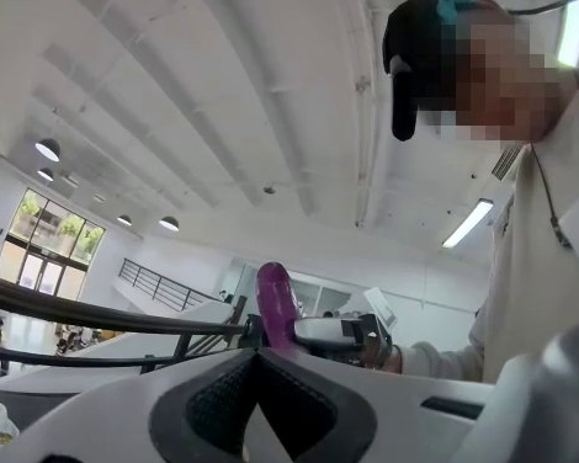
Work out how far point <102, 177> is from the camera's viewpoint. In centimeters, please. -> 442.5 centimeters
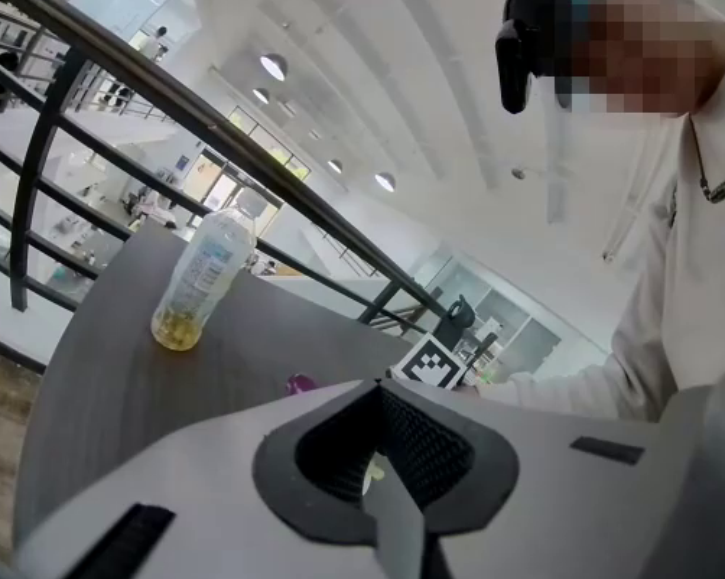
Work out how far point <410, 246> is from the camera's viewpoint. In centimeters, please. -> 543.9 centimeters
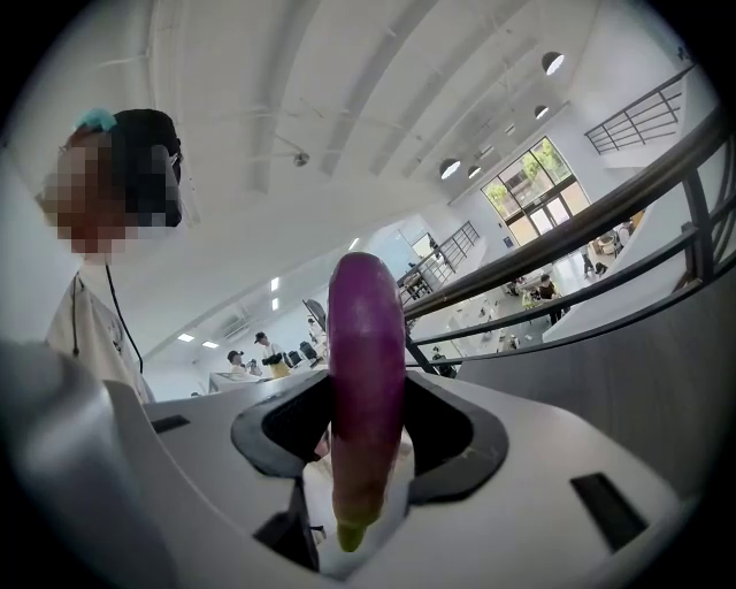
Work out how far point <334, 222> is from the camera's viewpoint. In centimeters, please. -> 327.2 centimeters
